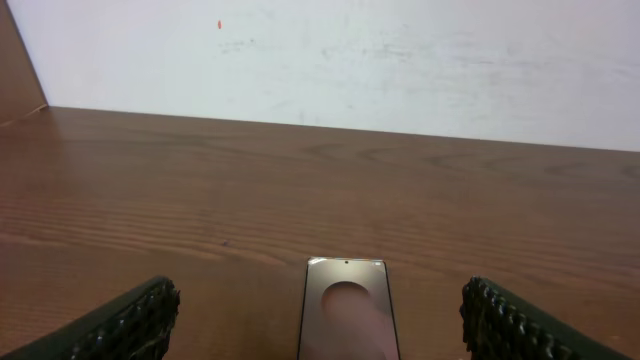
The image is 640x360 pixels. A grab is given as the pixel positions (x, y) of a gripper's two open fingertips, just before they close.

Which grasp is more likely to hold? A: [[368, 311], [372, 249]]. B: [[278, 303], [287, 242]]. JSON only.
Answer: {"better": "A", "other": "misses"}

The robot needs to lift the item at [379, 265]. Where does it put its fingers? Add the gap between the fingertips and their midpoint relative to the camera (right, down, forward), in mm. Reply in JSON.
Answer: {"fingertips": [[345, 298], [346, 256]], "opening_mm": 52, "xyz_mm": [22, 90, 308]}

